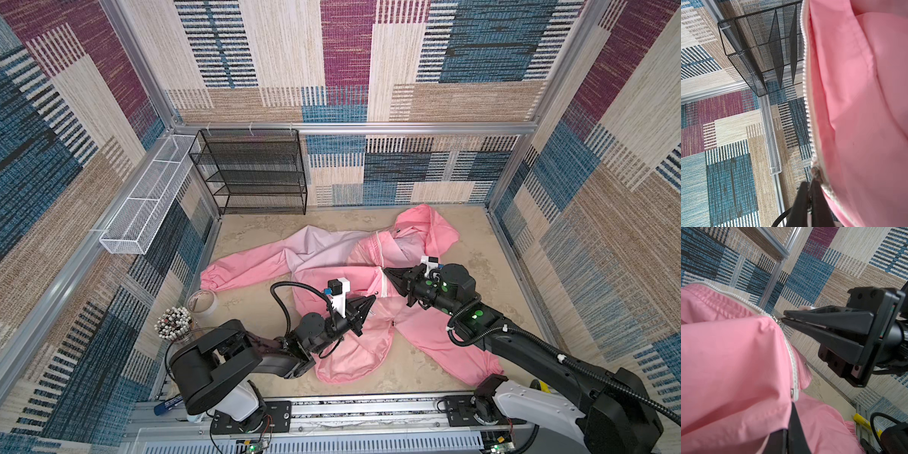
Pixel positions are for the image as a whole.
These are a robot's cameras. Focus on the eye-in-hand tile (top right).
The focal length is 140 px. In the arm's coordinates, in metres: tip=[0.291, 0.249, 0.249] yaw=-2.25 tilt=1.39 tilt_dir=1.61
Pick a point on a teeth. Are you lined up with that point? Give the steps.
Teeth: at (807, 94)
Spot straight below the gripper: (827, 184)
Gap right in the picture ≈ -0.062 m
Gap up in the picture ≈ 0.007 m
Picture right, in the arm's axes = (cos(yaw), sin(yaw)) = (cos(-2.25), sin(-2.25)) = (-0.628, -0.778)
Picture up, in the arm's axes = (-sin(yaw), cos(yaw)) = (0.778, -0.628)
Move = gap right * picture right + gap up * picture up = -0.062 * (-0.628, -0.778) + 0.007 * (0.778, -0.628) = (0.044, 0.044) m
Goal = tip + move = (0.291, 0.249) + (0.044, 0.044) = (0.335, 0.293) m
Distance to move = sqrt(0.044^2 + 0.044^2) = 0.062 m
Lined up (within 0.02 m)? 0.062 >= 0.02, so no
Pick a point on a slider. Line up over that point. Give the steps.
Slider: at (815, 171)
Spot straight below the gripper: (827, 184)
Gap right in the picture ≈ -0.010 m
Gap up in the picture ≈ 0.001 m
Picture right, in the arm's axes = (cos(yaw), sin(yaw)) = (cos(-2.25), sin(-2.25)) = (-0.628, -0.778)
Picture up, in the arm's axes = (-sin(yaw), cos(yaw)) = (0.778, -0.628)
Move = gap right * picture right + gap up * picture up = -0.010 * (-0.628, -0.778) + 0.001 * (0.778, -0.628) = (0.007, 0.007) m
Goal = tip + move = (0.291, 0.249) + (0.007, 0.007) = (0.298, 0.256) m
Distance to move = sqrt(0.007^2 + 0.007^2) = 0.010 m
Lined up before the move (within 0.02 m)? 0.010 < 0.02, so yes
